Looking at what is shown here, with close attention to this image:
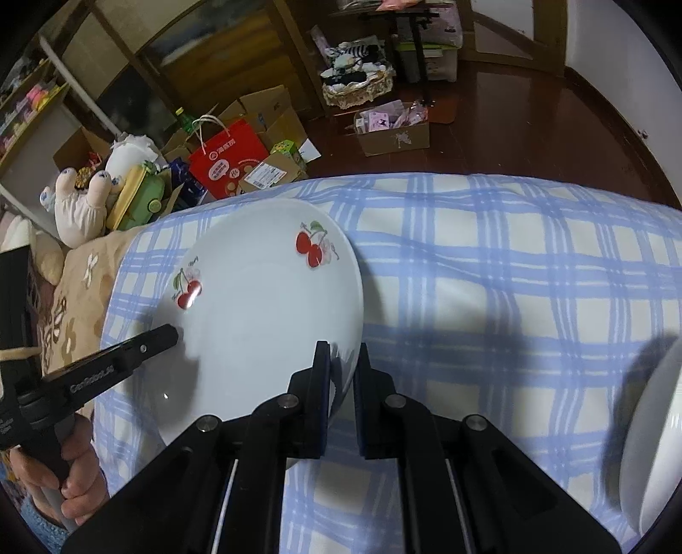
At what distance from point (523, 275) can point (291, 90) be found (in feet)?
3.725

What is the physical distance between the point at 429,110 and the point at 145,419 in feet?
3.803

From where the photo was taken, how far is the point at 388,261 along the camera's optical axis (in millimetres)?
157

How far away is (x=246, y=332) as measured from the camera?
0.560 ft

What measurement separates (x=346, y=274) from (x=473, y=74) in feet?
5.068

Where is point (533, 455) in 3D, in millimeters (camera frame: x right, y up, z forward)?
(104, -93, 89)

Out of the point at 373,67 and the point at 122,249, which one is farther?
the point at 373,67

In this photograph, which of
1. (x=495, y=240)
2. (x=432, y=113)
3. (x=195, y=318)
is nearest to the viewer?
(x=495, y=240)

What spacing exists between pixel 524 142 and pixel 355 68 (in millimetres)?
677

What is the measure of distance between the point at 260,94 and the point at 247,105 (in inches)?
3.80

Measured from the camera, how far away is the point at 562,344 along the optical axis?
0.354 ft

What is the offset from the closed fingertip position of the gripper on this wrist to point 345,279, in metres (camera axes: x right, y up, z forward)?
(0.002, 0.038, 0.004)

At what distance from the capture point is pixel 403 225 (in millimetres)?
166

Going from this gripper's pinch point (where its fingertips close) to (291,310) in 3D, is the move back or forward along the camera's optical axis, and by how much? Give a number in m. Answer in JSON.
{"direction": "forward", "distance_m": 0.032}

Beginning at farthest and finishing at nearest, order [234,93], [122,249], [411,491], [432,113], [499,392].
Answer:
[234,93] → [432,113] → [122,249] → [499,392] → [411,491]

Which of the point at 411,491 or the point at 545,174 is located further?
the point at 545,174

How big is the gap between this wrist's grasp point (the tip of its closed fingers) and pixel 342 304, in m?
0.026

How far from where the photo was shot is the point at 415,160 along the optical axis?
0.750 m

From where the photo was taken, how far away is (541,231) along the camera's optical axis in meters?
0.134

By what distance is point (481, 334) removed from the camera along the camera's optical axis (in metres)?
0.126

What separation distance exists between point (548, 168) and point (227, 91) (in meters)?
1.344

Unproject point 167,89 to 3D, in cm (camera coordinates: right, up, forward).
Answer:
(-83.3, 92.9, 79.7)

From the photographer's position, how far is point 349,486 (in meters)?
0.114

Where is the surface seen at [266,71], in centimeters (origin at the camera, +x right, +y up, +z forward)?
(-30.4, 87.0, 79.6)

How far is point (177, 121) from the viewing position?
1.011 meters

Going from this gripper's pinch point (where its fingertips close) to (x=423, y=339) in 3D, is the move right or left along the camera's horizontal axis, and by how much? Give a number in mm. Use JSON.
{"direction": "right", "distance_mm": 44}

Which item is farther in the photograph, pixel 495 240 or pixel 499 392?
pixel 495 240
